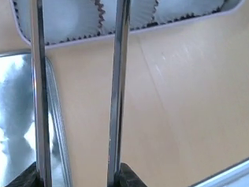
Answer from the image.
How far off is the surface at (x=9, y=54) from whoever took this picture, in metres? No need to be exact. Number only.
Answer: 0.28
How far off is the surface at (x=76, y=85) from whoever took this picture, in metres? No need to be exact. Number only.
Answer: 0.30
How far off is the surface at (x=154, y=148) from whoever took this picture, in metres? No need to be exact. Number only.
Answer: 0.34
How far off is the surface at (x=185, y=69) from whoever took this picture, in metres? No need to be exact. Number only.
Answer: 0.33
How far off is the surface at (x=142, y=165) from whoever took this picture, in metres? No need to be exact. Number only.
Answer: 0.34
How far off is the surface at (x=1, y=124) from whoever took this picture, in metres? No need to be exact. Number only.
Answer: 0.29
